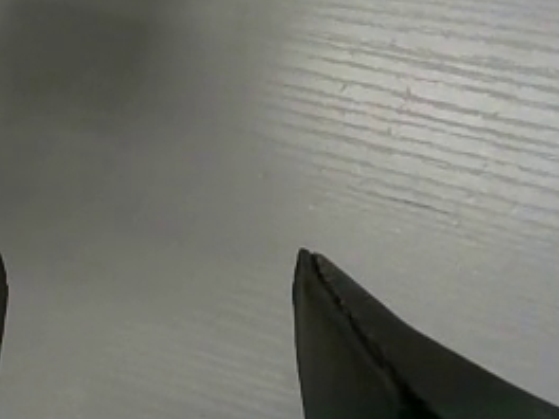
> The surface at 380,136 vs the surface at 344,413, which is nearer the lens?
The surface at 344,413 sits closer.
> distance from the surface at 344,413 to the surface at 20,362?
Looks like 18.1cm.
> Between the surface at 380,136 and the surface at 113,392, how far is it?
Around 11.3cm.
> From the camera, how far is the surface at 517,335?
It's 23.6cm away.
> please estimate depth for the surface at 20,362
Roughly 26.3cm from the viewpoint.
